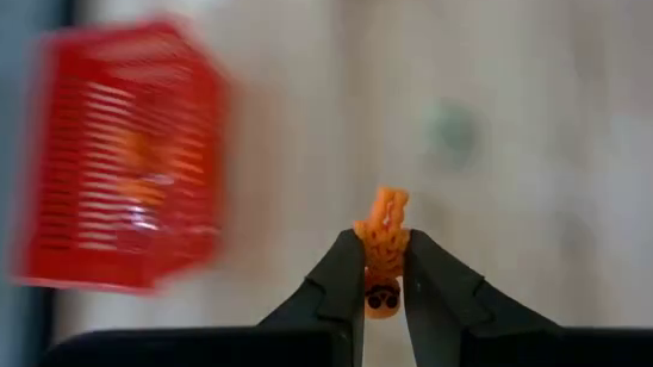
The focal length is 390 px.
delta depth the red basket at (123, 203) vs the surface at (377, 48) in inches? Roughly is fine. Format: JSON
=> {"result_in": 2}
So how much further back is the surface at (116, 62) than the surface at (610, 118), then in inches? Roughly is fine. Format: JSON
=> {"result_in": 3}
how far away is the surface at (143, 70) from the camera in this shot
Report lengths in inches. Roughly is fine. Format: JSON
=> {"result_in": 11}
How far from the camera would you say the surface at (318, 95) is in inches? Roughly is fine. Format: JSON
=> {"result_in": 9}
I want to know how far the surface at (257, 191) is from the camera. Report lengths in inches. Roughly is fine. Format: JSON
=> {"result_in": 10}
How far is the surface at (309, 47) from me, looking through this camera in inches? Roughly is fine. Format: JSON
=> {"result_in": 10}
